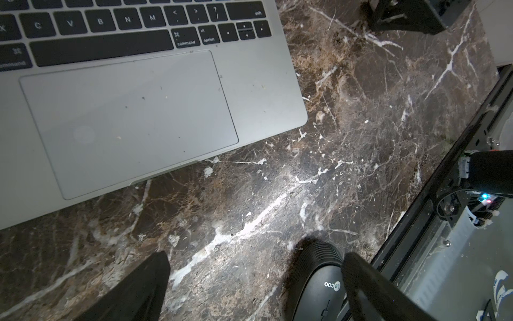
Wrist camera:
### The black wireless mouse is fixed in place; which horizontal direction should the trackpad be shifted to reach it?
right

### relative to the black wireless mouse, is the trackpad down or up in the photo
up

